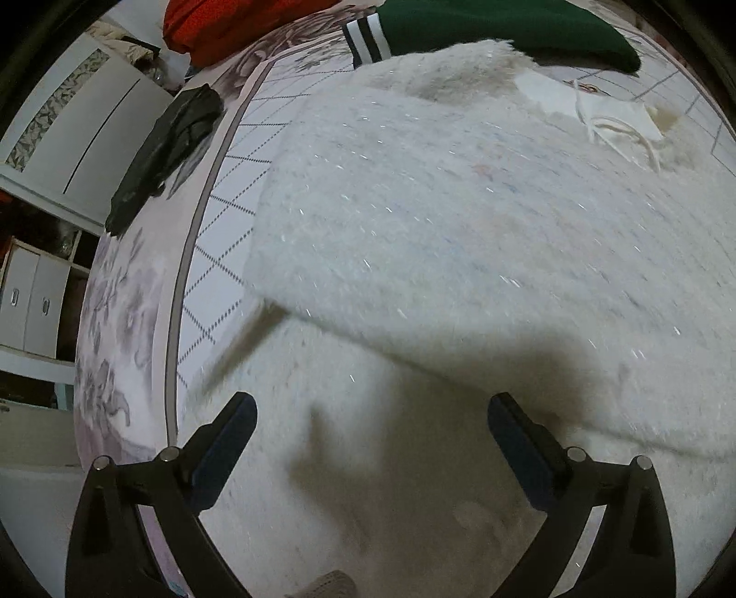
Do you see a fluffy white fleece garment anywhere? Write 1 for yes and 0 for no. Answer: 1
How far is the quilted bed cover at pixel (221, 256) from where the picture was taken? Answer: 25.7 cm
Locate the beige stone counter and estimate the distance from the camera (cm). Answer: not in view
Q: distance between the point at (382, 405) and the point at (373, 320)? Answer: 5.1 cm
